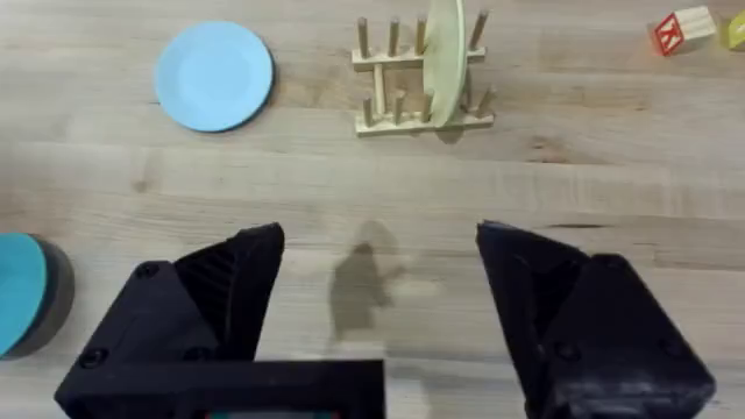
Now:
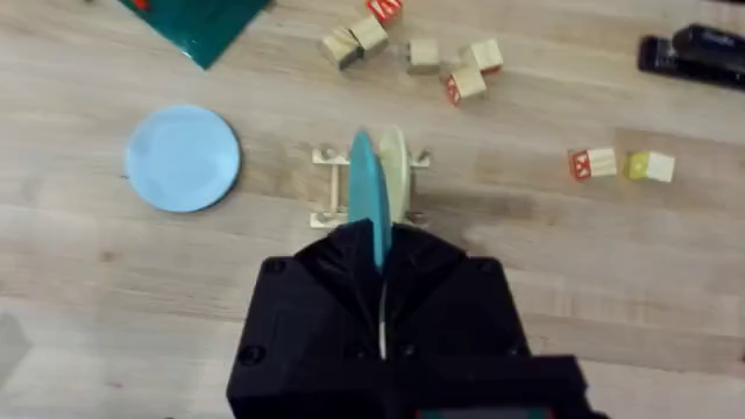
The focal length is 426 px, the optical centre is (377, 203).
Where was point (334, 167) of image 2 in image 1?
[376, 67]
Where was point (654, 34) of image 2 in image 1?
out of view
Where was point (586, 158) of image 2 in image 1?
[673, 23]
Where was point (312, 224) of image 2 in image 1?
[358, 129]
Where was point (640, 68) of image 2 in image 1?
out of view
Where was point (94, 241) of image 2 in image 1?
[126, 171]
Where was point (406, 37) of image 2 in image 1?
out of view
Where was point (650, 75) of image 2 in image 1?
out of view
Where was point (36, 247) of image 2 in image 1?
[68, 182]
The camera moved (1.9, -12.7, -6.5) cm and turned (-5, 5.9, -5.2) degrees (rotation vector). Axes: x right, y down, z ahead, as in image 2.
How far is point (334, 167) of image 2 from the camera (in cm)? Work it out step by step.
Match in image 1: (376, 67)
Lens distortion: small
With the camera's turn undone = (376, 67) rotated by (5, -5.9, 5.2) degrees = (346, 23)
Parallax in y = 23 − 167 = -144 px
Pixels from centre = 23 − 203 = -180 px
Depth = (focal length × move down − pixels from centre × move ahead) / parallax = (426 × (-12.7) − (-180) × (-6.5)) / (-144) = (-5410.2 − 1170) / (-144) = -6580.2 / (-144) = 45.7 cm
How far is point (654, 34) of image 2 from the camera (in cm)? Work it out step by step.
Match in image 1: out of view, so can't triangulate
Estimated depth ≈ 51.1 cm
